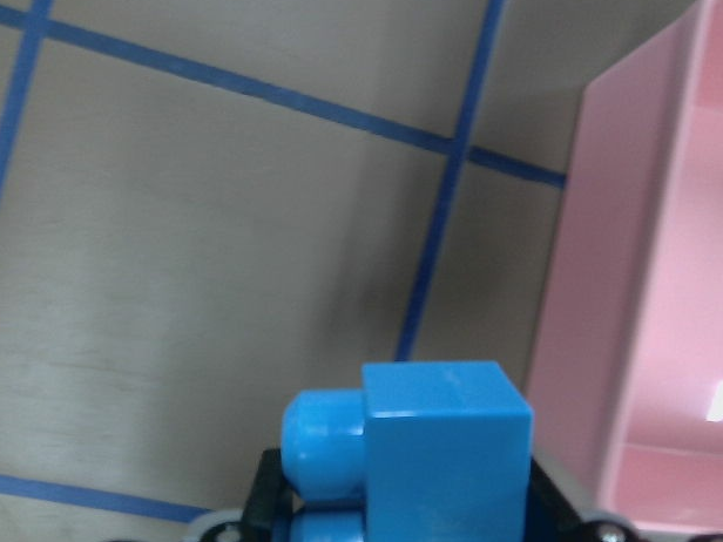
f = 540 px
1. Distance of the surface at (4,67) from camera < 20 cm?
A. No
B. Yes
A
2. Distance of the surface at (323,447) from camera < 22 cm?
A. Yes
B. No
A
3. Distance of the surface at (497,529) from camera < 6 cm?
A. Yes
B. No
B
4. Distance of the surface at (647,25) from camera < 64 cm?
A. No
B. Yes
B
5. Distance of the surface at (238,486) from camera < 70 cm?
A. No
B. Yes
B
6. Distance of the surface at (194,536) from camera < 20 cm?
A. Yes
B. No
A
